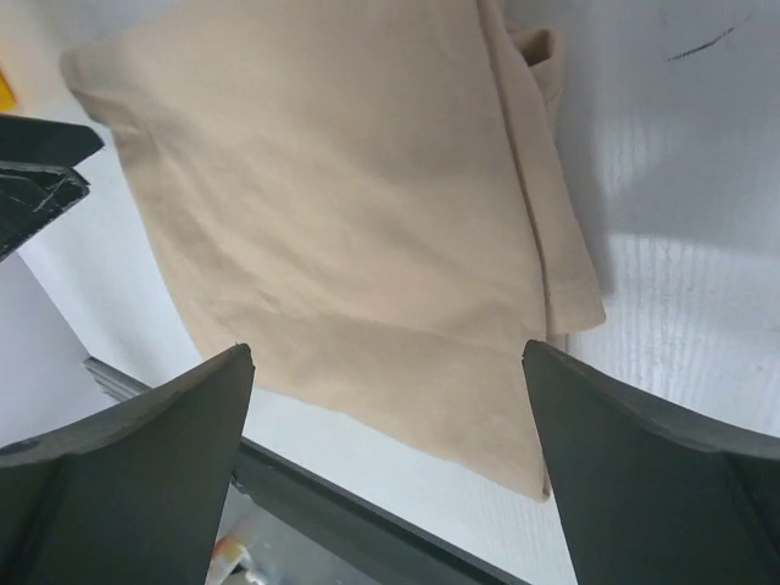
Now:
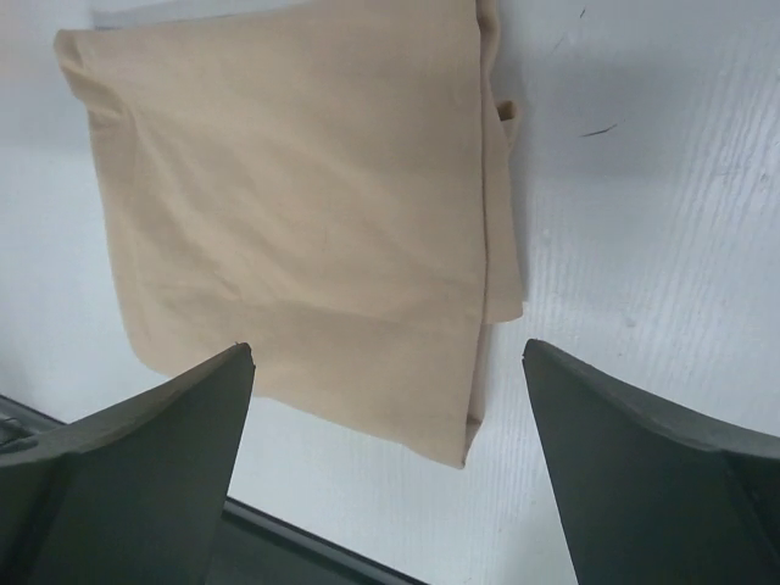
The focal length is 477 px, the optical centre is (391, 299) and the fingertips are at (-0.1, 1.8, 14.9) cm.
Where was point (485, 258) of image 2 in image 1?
[539, 260]
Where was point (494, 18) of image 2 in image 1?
out of view
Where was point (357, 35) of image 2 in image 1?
out of view
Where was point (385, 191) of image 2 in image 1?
[399, 188]
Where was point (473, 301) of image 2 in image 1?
[529, 312]
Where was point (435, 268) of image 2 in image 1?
[477, 276]
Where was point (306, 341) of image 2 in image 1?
[352, 357]
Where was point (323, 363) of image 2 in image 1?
[373, 380]
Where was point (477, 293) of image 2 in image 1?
[533, 302]
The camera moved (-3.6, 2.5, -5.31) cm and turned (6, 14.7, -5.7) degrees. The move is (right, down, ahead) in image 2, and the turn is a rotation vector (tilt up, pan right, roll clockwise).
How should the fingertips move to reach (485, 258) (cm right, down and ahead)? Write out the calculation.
Same point in image 1: (539, 260)
Lens distortion: small
With the camera's turn undone = (539, 260) rotated by (-6, -14.7, 5.7) degrees = (413, 319)
Disparity in x = 413 - 485 = -72 px
Pixels from centre = 413 - 391 = 22 px
Depth = (focal length × move right - pixels from centre × move ahead) / disparity = (477 × (-3.6) - 22 × (-5.31)) / (-72) = (-1717.2 - (-116.82)) / (-72) = -1600.38 / (-72) = 22.2 cm
Right of the camera = (x - centre x) × depth / focal length = (485 - 391) × 22.2 / 477 = 4.4 cm
Down from the camera = (y - centre y) × depth / focal length = (258 - 299) × 22.2 / 477 = -1.9 cm
Offset = (right, down, depth) - fingertips = (4.4, -1.9, 22.2) - (-0.1, 1.8, 14.9) = (4.5, -3.7, 7.3) cm
Is that point where the fingertips would close? no
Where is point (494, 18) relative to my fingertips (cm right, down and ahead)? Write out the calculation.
Same point in image 1: out of view, so can't triangulate
Depth ≈ 18.8 cm
Right of the camera = (x - centre x) × depth / focal length = (494 - 391) × 18.8 / 477 = 4.1 cm
Down from the camera = (y - centre y) × depth / focal length = (18 - 299) × 18.8 / 477 = -11.1 cm
Offset = (right, down, depth) - fingertips = (4.1, -11.1, 18.8) - (-0.1, 1.8, 14.9) = (4.2, -12.9, 3.9) cm
Is that point where the fingertips would close? no
